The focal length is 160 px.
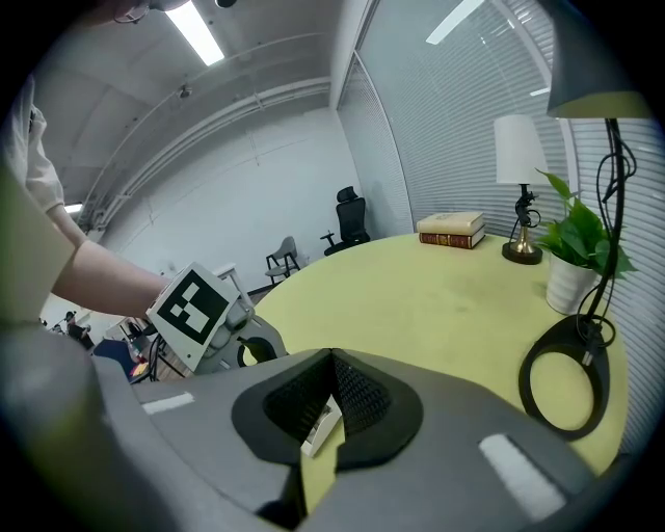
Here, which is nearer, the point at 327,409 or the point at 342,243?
the point at 327,409

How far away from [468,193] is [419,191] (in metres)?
0.42

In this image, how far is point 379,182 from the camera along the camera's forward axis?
5.016 ft

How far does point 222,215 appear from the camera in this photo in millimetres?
2218

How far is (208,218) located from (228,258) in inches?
30.42

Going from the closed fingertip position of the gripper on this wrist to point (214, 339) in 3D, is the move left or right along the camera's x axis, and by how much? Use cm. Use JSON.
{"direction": "left", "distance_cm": 11.0}

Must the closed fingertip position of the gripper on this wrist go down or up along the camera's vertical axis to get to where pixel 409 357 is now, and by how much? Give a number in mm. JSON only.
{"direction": "down", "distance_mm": 78}

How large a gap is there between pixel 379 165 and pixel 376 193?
1.192ft

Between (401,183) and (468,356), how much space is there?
4.491 ft

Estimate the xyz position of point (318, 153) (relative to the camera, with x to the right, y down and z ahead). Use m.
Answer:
(-0.213, -1.715, 2.007)

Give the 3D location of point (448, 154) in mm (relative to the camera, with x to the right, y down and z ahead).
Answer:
(626, -623, 621)

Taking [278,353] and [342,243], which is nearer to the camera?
[278,353]

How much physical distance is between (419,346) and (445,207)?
0.97 m

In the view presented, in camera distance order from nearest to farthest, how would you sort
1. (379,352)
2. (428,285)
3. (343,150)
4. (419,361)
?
(419,361) → (379,352) → (428,285) → (343,150)

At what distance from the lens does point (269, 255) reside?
2.35 m

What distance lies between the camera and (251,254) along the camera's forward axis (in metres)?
2.48

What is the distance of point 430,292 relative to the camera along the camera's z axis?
0.32m

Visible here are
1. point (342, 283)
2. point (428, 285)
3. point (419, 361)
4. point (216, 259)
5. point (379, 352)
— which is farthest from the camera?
point (216, 259)

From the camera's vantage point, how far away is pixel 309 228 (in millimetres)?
2412

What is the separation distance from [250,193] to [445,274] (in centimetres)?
268.5

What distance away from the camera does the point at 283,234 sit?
2.42m

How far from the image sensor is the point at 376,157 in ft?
4.45

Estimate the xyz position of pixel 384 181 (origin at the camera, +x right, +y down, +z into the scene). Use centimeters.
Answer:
(52.1, -87.9, 140.7)

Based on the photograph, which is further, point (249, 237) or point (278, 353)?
point (249, 237)

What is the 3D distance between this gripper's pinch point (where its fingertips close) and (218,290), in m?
0.12

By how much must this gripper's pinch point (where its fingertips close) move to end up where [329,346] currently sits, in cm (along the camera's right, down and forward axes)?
(0.2, 8.7, 16.0)

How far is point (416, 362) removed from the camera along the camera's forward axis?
0.620 feet
